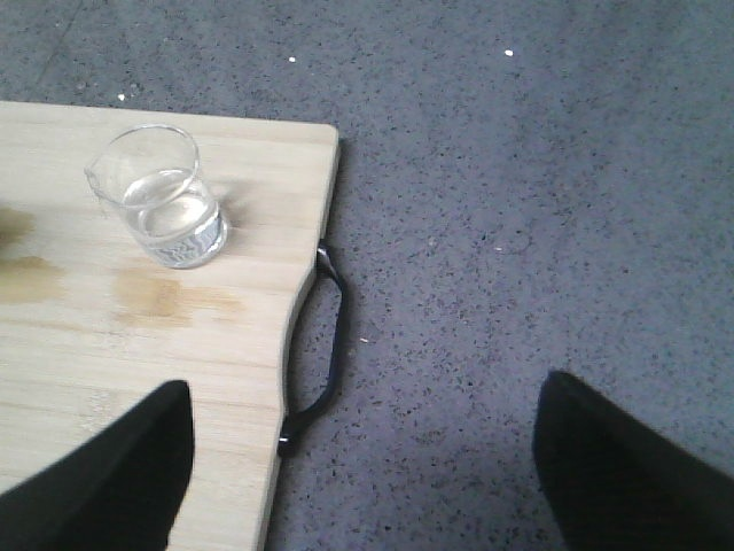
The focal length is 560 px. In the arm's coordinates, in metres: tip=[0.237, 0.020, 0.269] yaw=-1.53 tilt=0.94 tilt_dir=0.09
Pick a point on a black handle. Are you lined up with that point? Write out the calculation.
Black handle: pixel (296, 421)
Spot straight below the gripper: (400, 529)
Error right in the picture ≈ -0.044 m
Error up in the picture ≈ 0.043 m
Picture right, in the arm's axes = (cos(yaw), sin(yaw)) = (cos(-1.53), sin(-1.53)) = (0.041, -0.999)
Picture up, in the arm's axes = (-sin(yaw), cos(yaw)) = (0.999, 0.041)
Move = error right * picture right + error up * picture up = -0.044 * (0.041, -0.999) + 0.043 * (0.999, 0.041) = (0.041, 0.046) m
New position = tip + move = (0.237, 0.020) + (0.041, 0.046) = (0.278, 0.066) m
Length of the move = sqrt(0.041^2 + 0.046^2) = 0.062 m
Lined up (within 0.02 m)? 0.062 >= 0.02, so no
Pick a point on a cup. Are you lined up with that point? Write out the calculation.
Cup: pixel (129, 184)
Spot straight below the gripper: (400, 529)
Error right in the picture ≈ -0.118 m
Error up in the picture ≈ 0.142 m
Picture right, in the arm's axes = (cos(yaw), sin(yaw)) = (cos(-1.53), sin(-1.53)) = (0.041, -0.999)
Picture up, in the arm's axes = (-sin(yaw), cos(yaw)) = (0.999, 0.041)
Move = error right * picture right + error up * picture up = -0.118 * (0.041, -0.999) + 0.142 * (0.999, 0.041) = (0.137, 0.124) m
New position = tip + move = (0.237, 0.020) + (0.137, 0.124) = (0.374, 0.144) m
Length of the move = sqrt(0.137^2 + 0.124^2) = 0.185 m
Lined up (within 0.02 m)? 0.185 >= 0.02, so no
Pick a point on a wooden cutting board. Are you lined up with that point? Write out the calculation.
Wooden cutting board: pixel (100, 324)
Spot straight below the gripper: (400, 529)
Error right in the picture ≈ -0.144 m
Error up in the picture ≈ 0.095 m
Picture right, in the arm's axes = (cos(yaw), sin(yaw)) = (cos(-1.53), sin(-1.53)) = (0.041, -0.999)
Picture up, in the arm's axes = (-sin(yaw), cos(yaw)) = (0.999, 0.041)
Move = error right * picture right + error up * picture up = -0.144 * (0.041, -0.999) + 0.095 * (0.999, 0.041) = (0.089, 0.148) m
New position = tip + move = (0.237, 0.020) + (0.089, 0.148) = (0.326, 0.168) m
Length of the move = sqrt(0.089^2 + 0.148^2) = 0.173 m
Lined up (within 0.02 m)? 0.173 >= 0.02, so no
